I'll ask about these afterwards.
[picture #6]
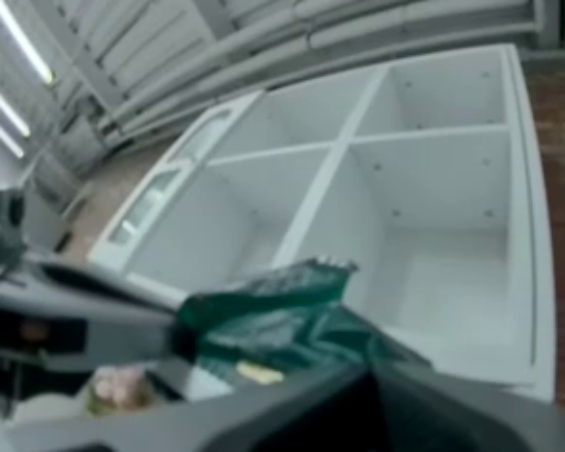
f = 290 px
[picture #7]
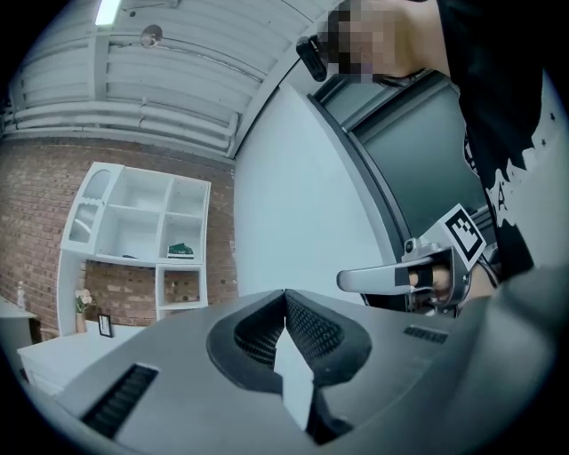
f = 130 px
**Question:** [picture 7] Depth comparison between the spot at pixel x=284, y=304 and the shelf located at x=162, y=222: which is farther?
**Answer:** The shelf located at x=162, y=222

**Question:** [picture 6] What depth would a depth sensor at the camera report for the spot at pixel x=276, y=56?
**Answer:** About 139 centimetres

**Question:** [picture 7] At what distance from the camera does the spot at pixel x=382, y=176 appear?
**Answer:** About 53 centimetres

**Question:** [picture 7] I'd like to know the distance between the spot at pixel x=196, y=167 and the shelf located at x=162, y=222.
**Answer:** About 89 centimetres

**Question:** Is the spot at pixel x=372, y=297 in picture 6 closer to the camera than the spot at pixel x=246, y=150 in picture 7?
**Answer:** Yes

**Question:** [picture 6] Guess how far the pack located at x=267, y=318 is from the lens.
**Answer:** About 16 centimetres

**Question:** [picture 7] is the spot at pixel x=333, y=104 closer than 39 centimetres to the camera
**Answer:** No

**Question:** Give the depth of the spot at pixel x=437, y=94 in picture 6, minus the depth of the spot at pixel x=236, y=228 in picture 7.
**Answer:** -65 centimetres

